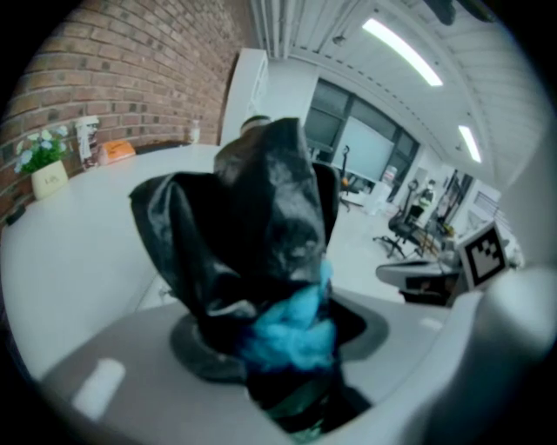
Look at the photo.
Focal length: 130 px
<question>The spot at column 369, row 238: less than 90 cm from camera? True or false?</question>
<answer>False.</answer>
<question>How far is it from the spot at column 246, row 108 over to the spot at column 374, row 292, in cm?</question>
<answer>Around 228 cm.</answer>
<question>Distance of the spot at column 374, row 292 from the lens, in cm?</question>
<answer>Around 101 cm.</answer>
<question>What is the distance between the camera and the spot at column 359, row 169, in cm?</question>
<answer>Around 291 cm.</answer>
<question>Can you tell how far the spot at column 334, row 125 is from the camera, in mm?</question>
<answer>Around 2372 mm.</answer>
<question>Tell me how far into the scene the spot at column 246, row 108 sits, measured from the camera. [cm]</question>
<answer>Around 111 cm.</answer>
